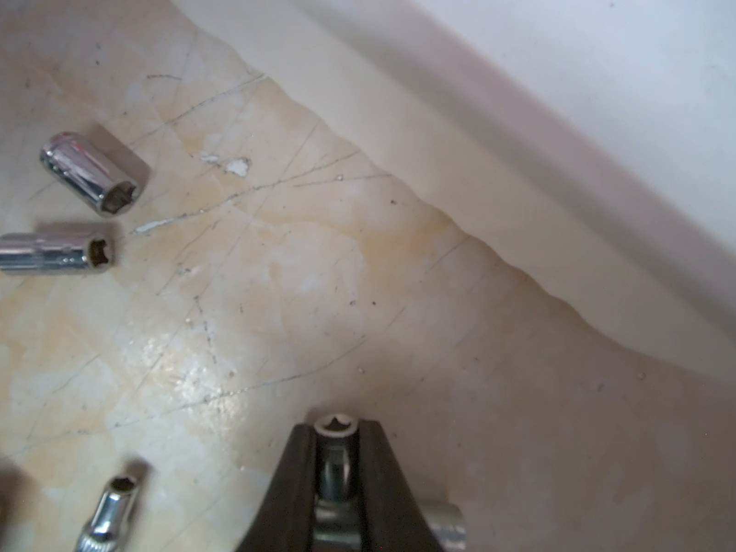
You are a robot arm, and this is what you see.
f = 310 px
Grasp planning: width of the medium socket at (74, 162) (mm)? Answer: My estimate is 13 millimetres.
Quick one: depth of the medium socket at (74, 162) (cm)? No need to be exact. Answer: Somewhere near 9 centimetres.
